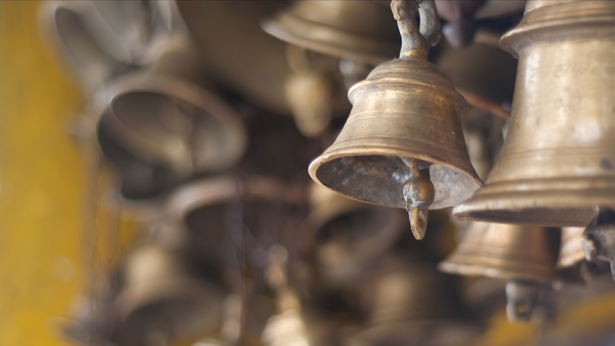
I want to know how far the bell clapper at (417, 196) is from the camera. 56.7 cm
What's the span of the bell mouth at (388, 177) along its longest direction? 10.7 cm
Would the bell clapper at (417, 196) make it through a 4 cm-wide passage? Yep
